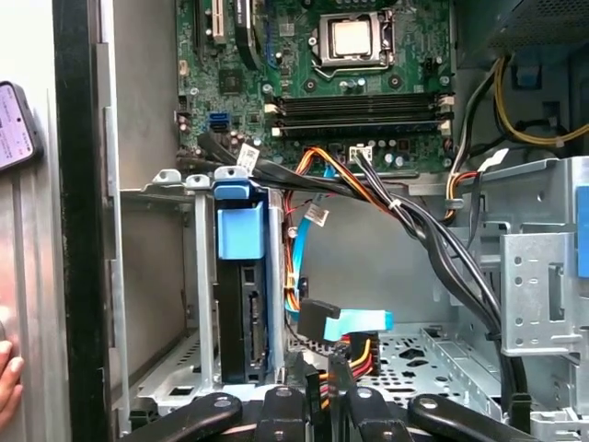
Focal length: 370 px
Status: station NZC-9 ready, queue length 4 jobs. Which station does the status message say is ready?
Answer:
Station NZC-9
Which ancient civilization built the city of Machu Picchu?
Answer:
Machu Picchu was built by the Inca.
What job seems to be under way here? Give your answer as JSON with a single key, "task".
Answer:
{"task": "working inside an open desktop computer, perhaps assembling it or taking it apart"}
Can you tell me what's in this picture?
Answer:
It shows the inside of an open metal computer case with a motherboard, bundled cables and blue plastic parts, with black gripper fingers at the bottom edge.
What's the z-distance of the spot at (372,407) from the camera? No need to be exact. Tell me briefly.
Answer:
Around 10 cm.
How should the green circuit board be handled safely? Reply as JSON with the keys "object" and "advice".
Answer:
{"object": "green circuit board", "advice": "Disconnect the power, ground yourself against static, hold it by the edges and avoid touching the chips or contacts."}
